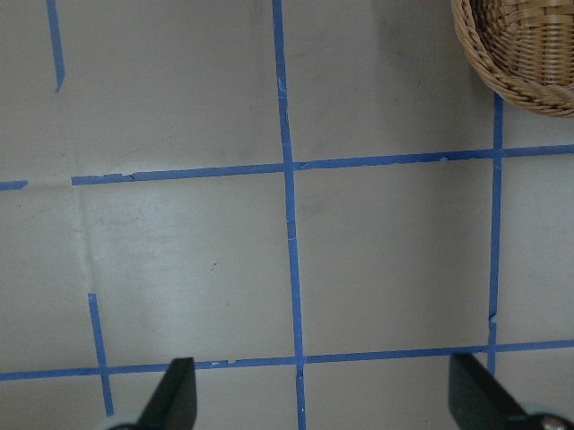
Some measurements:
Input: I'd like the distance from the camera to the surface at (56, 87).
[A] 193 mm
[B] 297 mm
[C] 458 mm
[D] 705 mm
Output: C
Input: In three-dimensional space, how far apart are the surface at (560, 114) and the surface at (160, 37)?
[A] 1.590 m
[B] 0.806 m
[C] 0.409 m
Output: C
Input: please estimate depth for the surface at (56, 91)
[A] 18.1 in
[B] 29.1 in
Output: A
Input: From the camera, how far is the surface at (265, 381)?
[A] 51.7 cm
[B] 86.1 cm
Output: A
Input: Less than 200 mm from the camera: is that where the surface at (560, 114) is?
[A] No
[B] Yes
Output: A
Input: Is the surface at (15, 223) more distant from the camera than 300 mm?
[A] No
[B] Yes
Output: B
